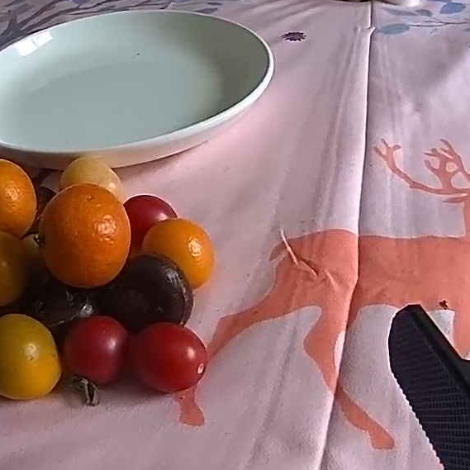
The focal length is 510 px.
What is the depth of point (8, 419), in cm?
18.9
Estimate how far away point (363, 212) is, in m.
0.29
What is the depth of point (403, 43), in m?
0.48
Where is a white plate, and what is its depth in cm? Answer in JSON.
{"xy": [140, 85], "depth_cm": 43.9}
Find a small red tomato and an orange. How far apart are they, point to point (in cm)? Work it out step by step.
Small red tomato: pixel (168, 357), depth ≈ 19.7 cm
Orange: pixel (85, 223), depth ≈ 20.8 cm
Gap in the image plane ≈ 6.4 cm
Depth gap = 20.8 - 19.7 = 1.1 cm
Distance = √(gap in the image plane² + depth gap²) = √(6.4² + 1.1²) = 6.5 cm
